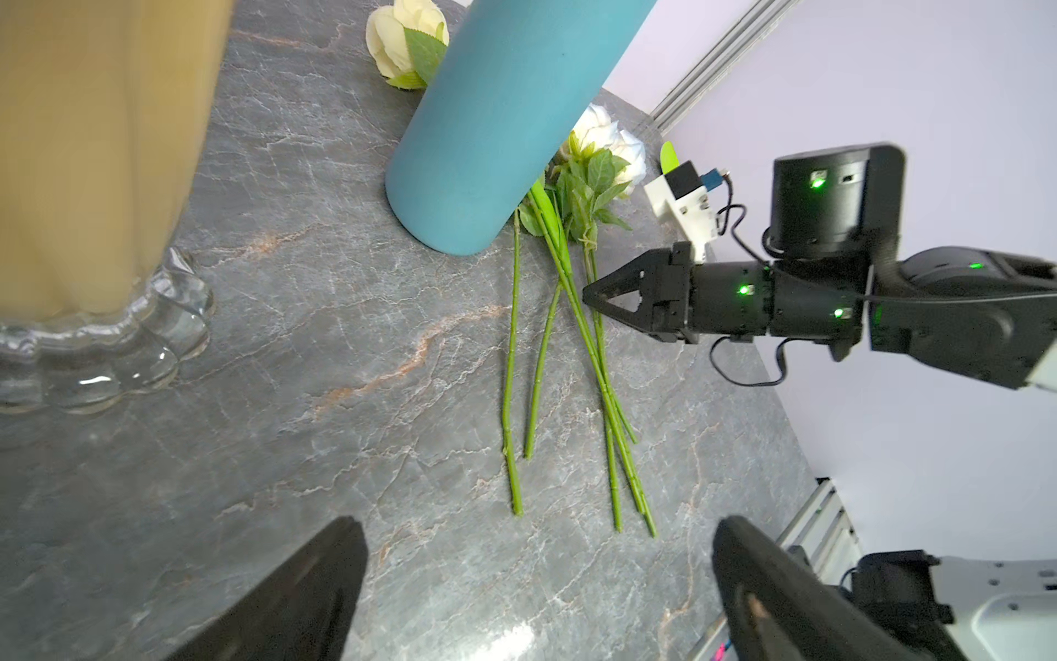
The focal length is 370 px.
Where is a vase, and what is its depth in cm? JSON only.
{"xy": [530, 58], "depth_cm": 19.5}
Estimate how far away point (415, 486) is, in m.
0.232
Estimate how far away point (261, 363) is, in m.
0.208
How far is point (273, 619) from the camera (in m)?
0.070
